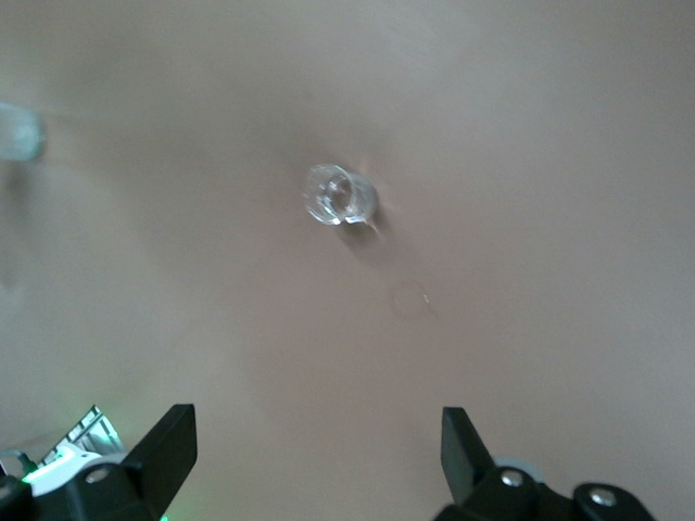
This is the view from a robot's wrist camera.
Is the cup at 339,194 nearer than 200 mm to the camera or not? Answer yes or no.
no
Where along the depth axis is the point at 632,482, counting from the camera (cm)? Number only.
33
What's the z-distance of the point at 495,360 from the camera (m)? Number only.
0.37
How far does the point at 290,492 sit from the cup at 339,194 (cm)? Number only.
33
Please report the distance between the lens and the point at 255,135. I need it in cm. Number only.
45
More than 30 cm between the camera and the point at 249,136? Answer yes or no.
yes
